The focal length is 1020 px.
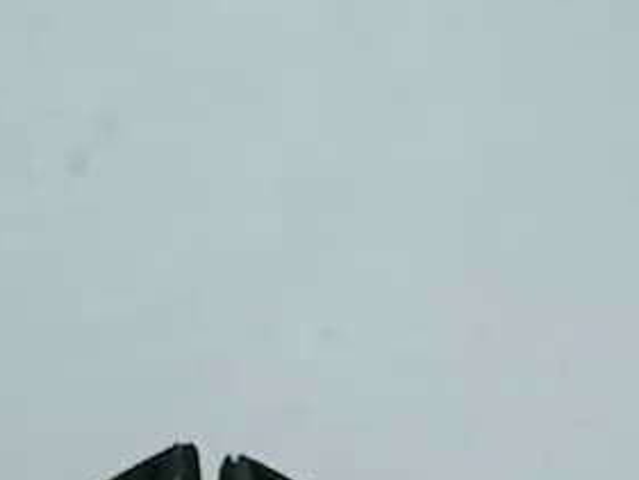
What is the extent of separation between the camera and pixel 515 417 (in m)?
0.24

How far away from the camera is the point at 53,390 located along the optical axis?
0.666 ft

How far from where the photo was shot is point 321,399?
224 millimetres

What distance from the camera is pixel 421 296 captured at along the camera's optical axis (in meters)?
0.24

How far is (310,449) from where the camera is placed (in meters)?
0.22

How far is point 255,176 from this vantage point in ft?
0.75

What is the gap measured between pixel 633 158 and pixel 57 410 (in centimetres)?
15.6

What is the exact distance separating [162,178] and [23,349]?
47 mm

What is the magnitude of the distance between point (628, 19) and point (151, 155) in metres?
0.13

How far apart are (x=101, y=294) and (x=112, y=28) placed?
5.8cm

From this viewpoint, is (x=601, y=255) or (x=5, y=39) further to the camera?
(x=601, y=255)

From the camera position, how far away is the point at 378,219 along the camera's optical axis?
0.780 ft

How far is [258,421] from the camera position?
21.8 centimetres

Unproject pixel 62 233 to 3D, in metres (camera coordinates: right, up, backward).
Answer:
(-0.053, 0.001, -0.211)

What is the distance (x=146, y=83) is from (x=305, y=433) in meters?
0.08

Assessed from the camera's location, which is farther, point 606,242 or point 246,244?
point 606,242

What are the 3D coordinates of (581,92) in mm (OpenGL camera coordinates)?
(65, 37, -264)

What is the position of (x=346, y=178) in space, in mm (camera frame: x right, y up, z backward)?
(6, 14, -237)

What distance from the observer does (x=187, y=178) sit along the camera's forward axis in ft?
0.73
